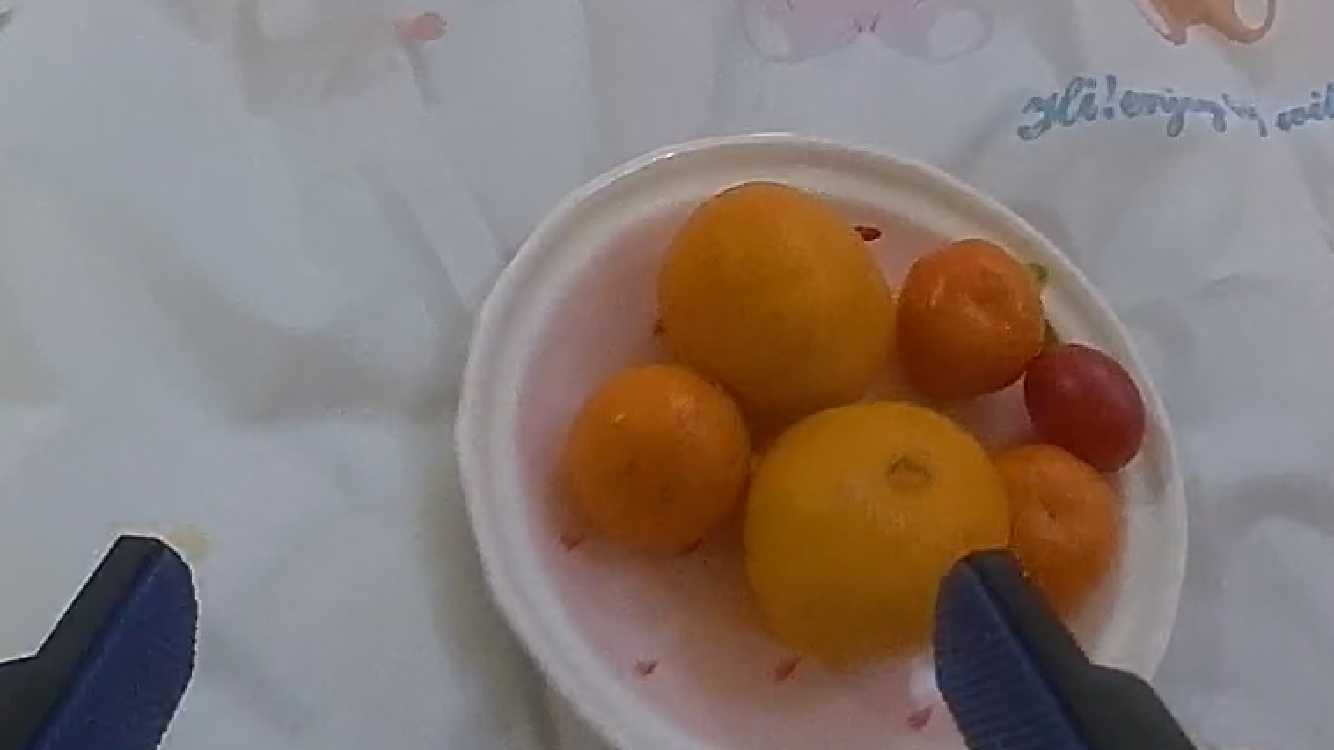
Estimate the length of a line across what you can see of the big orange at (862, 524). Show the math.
Physical size ≈ 6.2 cm
Edges: (775, 632), (948, 419)
Size in pixels = √((948 − 775)² + (632 − 419)²) = 274 px
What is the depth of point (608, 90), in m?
0.33
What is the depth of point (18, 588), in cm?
22.2
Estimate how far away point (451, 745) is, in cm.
22.6
